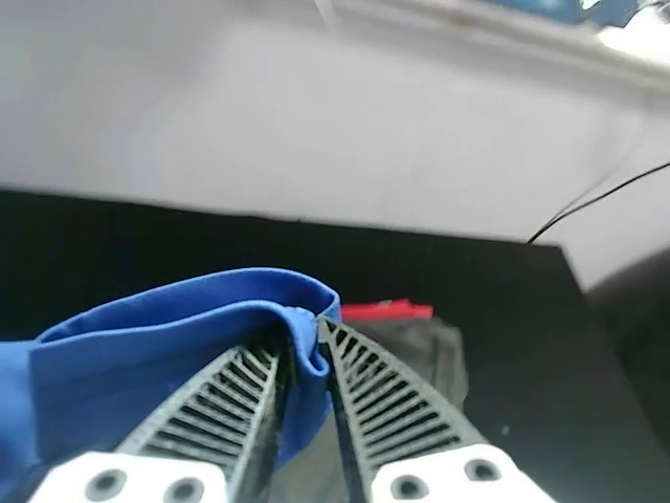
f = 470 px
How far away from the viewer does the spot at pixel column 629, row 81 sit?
That's 0.468 metres.
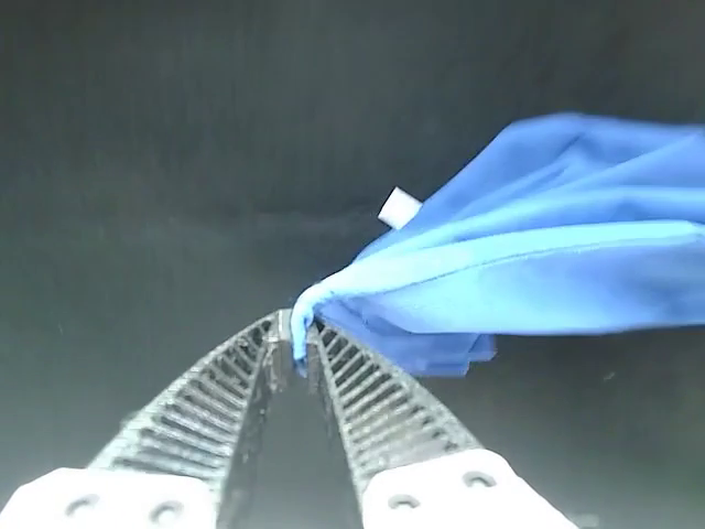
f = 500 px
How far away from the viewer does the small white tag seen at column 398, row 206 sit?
That's 0.293 metres.
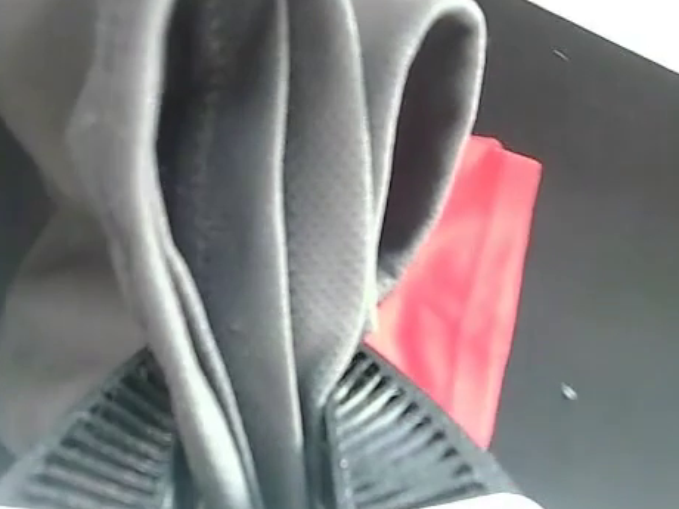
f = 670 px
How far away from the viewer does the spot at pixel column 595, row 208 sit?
That's 0.445 metres.
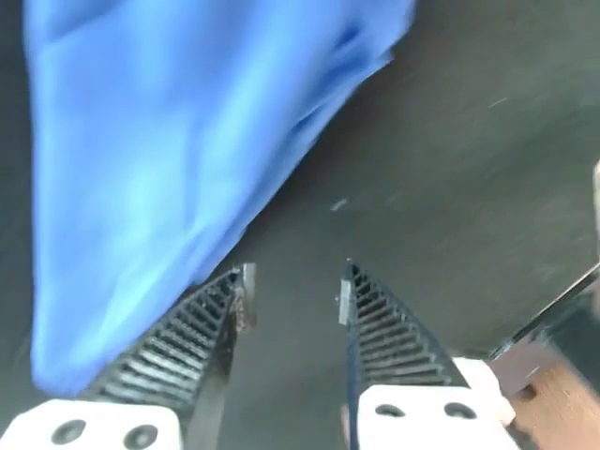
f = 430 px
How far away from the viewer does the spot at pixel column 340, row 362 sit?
That's 0.267 metres.
